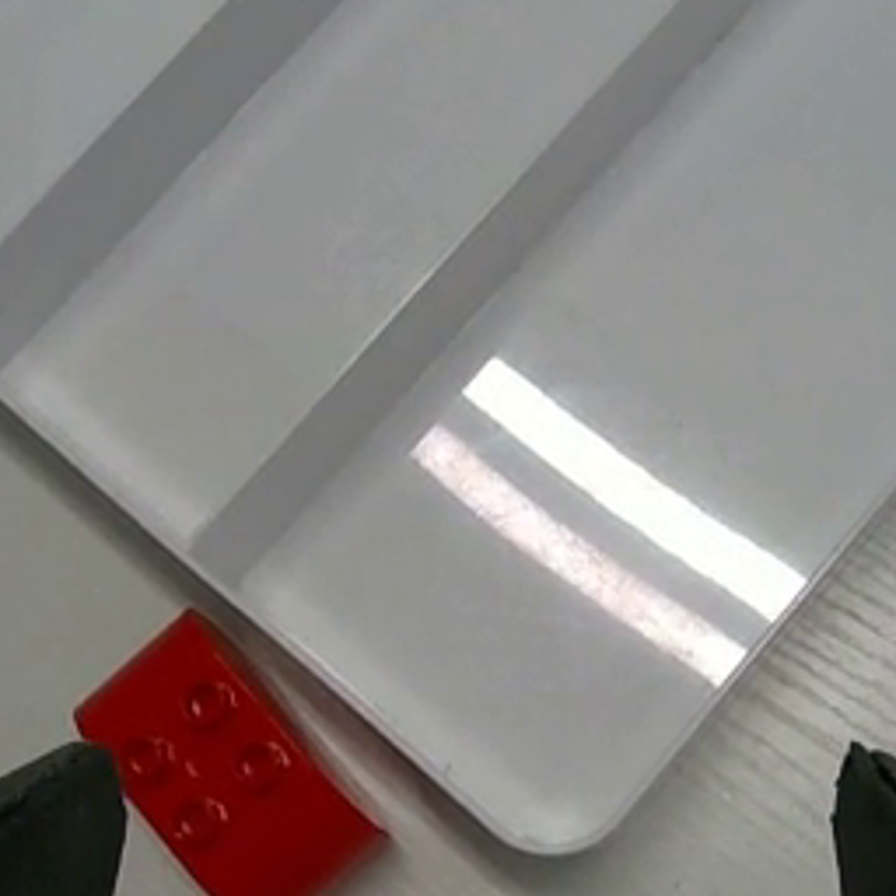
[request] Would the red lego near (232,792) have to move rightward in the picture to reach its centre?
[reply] yes
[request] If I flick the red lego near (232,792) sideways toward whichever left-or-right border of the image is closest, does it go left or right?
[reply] left
